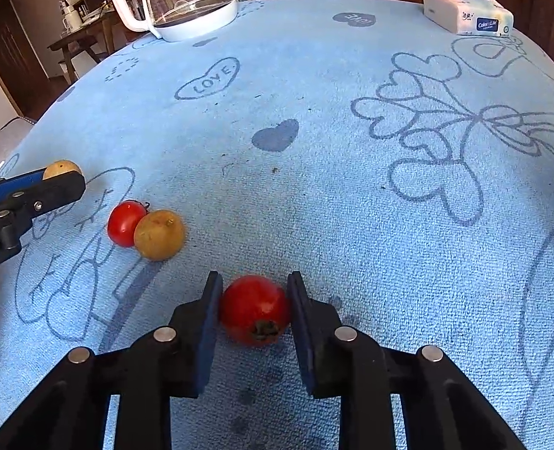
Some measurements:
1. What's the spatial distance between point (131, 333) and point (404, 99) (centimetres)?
24.5 cm
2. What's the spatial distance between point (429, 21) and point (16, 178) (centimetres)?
51.1 cm
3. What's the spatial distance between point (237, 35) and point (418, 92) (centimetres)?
25.8 cm
